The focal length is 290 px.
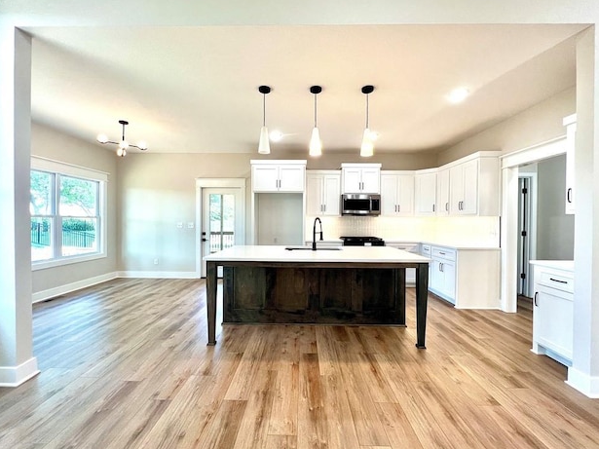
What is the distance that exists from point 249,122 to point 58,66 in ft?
7.03

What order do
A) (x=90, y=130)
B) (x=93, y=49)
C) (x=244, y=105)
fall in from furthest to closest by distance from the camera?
(x=90, y=130) > (x=244, y=105) > (x=93, y=49)

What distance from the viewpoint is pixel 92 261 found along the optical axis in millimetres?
5395

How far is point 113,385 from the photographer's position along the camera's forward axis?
2.10 m

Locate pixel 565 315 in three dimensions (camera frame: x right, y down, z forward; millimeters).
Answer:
(2185, 745, 2379)

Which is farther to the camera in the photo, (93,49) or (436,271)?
(436,271)

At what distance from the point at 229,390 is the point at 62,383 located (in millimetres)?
1252

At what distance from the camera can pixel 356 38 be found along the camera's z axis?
7.36 feet

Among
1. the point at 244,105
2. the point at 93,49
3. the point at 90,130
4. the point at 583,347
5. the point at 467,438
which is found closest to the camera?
the point at 467,438

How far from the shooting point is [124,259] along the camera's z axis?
238 inches

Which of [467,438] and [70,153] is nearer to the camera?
[467,438]

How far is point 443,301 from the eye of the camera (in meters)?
4.45

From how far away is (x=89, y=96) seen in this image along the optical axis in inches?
134

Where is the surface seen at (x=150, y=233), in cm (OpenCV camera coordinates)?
(-311, 19, 604)

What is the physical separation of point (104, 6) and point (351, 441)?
3340 millimetres

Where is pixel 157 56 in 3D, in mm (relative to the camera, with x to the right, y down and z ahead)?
(-1241, -1470, 2527)

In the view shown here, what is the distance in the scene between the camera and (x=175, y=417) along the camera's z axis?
176 centimetres

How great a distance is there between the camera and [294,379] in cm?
219

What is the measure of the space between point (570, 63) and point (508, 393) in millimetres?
2840

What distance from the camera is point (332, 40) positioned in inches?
89.4

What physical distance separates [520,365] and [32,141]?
21.4ft

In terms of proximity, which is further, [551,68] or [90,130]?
[90,130]

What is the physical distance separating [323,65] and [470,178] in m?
2.96
